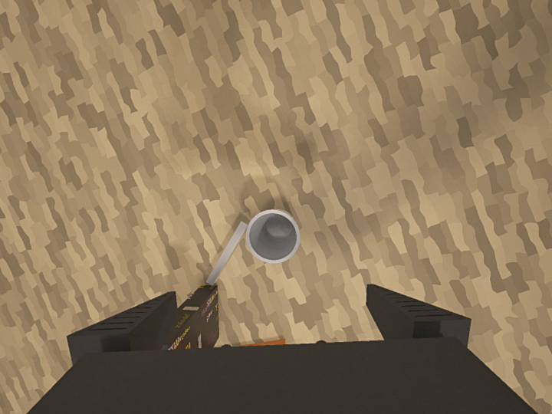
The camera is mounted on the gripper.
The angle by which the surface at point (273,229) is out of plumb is 89 deg.
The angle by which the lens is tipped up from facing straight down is 9 deg.
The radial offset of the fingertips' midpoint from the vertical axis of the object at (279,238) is 0.7 inches.
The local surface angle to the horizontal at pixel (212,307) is 90 deg.
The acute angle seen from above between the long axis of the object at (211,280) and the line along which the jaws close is 58 deg.
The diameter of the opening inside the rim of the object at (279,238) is 1.8 inches.
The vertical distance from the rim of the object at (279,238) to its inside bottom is 2.5 inches.
